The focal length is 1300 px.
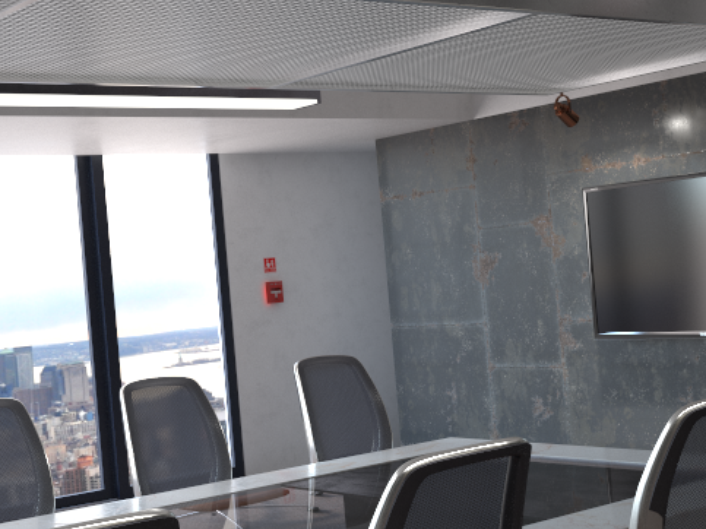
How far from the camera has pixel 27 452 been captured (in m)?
5.04

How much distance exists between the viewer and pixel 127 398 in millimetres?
5362

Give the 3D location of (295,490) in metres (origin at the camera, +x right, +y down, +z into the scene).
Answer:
(-0.22, 0.85, 4.88)

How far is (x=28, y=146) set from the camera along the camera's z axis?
826 cm

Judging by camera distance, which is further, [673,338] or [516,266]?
[516,266]

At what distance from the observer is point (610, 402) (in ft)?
27.8

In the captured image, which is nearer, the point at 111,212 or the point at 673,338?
the point at 673,338

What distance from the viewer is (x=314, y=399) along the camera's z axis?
596cm

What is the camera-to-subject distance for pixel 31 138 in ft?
25.7

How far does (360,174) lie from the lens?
36.0ft

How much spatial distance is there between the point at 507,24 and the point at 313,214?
6.34 metres

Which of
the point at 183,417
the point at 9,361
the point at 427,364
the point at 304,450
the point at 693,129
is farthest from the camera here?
the point at 304,450

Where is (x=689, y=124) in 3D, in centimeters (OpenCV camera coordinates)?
(196, -82, 794)

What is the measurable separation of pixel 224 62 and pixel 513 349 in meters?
4.96

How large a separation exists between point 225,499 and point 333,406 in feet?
4.28

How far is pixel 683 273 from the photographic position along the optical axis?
7.88 m

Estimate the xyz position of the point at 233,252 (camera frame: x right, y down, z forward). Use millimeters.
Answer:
(-932, -97, 10050)

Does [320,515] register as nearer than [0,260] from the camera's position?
Yes

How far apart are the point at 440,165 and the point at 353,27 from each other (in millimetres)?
5373

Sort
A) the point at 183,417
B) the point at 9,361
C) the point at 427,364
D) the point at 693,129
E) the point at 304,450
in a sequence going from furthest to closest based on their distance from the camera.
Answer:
the point at 304,450
the point at 427,364
the point at 9,361
the point at 693,129
the point at 183,417

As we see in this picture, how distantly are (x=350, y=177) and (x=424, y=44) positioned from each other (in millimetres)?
6463

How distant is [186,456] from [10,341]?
3816mm

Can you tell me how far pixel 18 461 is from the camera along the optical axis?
5.00 metres
